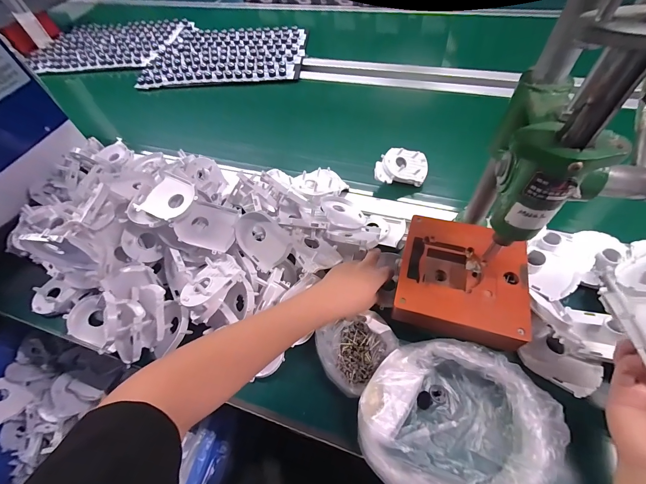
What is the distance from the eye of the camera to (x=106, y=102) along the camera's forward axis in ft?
3.697

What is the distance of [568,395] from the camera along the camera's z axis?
347mm

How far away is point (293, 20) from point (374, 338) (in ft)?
4.078

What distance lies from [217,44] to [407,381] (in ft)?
3.442

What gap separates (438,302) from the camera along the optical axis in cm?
36.1

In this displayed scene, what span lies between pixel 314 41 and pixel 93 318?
1.213 m

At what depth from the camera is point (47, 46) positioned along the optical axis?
38.20 inches

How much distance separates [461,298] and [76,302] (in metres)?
0.528

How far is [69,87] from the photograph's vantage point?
102.1cm

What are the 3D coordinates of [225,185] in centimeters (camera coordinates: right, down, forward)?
(-19.0, -11.0, 57.6)

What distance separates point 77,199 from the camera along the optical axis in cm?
42.3

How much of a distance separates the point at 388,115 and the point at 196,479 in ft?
4.430

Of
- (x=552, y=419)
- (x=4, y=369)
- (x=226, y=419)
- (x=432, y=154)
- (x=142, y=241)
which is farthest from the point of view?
(x=432, y=154)

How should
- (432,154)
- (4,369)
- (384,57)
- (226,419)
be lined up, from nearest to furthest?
(226,419), (4,369), (384,57), (432,154)

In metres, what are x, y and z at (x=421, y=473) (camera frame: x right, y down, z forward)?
(0.101, 0.236, 0.303)

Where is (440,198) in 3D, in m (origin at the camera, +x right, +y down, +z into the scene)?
(0.210, -0.079, 0.533)

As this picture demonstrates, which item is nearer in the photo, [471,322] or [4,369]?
[471,322]

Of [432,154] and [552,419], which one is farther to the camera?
[432,154]

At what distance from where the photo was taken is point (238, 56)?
866 mm

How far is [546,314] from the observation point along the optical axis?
0.350m

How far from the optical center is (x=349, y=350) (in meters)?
0.389

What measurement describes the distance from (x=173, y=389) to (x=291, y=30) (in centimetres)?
105.5

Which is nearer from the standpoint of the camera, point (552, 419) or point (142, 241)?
point (552, 419)
